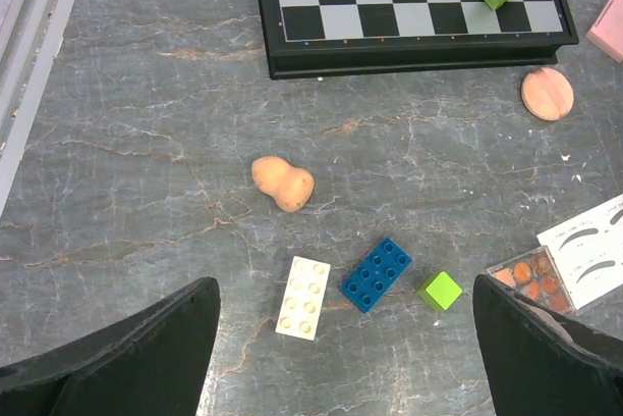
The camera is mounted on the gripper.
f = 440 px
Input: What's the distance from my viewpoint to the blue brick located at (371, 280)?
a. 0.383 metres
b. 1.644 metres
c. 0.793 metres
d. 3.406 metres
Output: a.
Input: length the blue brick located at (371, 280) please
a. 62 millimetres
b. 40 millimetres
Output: a.
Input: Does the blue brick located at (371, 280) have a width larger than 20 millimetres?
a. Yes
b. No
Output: a.
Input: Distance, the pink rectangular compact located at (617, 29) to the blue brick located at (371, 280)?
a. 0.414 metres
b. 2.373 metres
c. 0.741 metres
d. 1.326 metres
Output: a.
